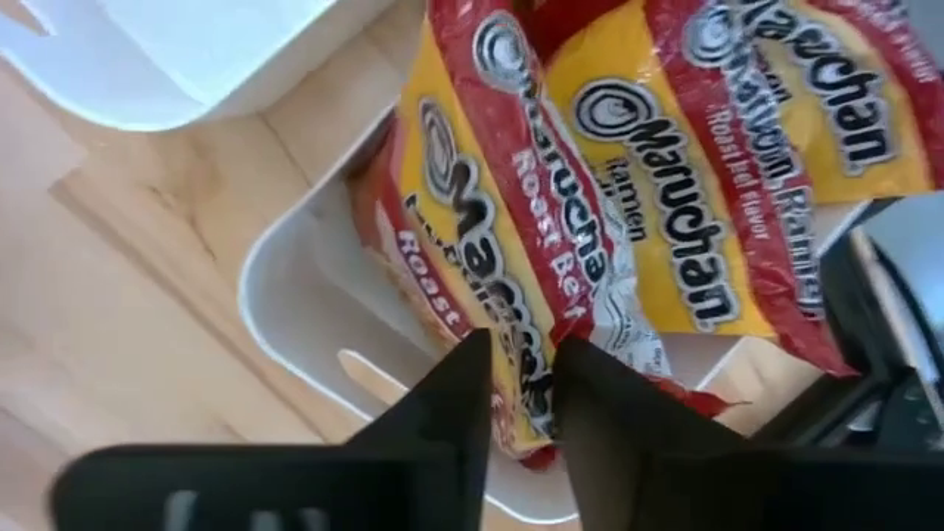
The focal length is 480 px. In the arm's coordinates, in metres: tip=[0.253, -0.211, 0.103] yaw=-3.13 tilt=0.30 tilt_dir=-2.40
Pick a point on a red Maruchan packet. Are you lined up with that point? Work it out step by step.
Red Maruchan packet: at (493, 229)
Spot straight below the gripper: (523, 350)
Offset right in the picture ≈ -0.009 m
Offset up in the picture ≈ 0.028 m
Picture right, in the arm's axes = (cos(yaw), sin(yaw)) = (cos(-3.13), sin(-3.13)) = (-1.000, -0.012)
Picture up, in the arm's axes = (-sin(yaw), cos(yaw)) = (0.012, -1.000)
Move = offset right × picture right + offset up × picture up = -0.009 × (-1.000, -0.012) + 0.028 × (0.012, -1.000) = (0.009, -0.028) m
Target = tip + move = (0.253, -0.211) + (0.009, -0.028) = (0.262, -0.239) m
Length of the move = √(0.009² + (-0.028)²) = 0.029 m
Lined up (within 0.02 m)? 0.029 ≥ 0.02, so no
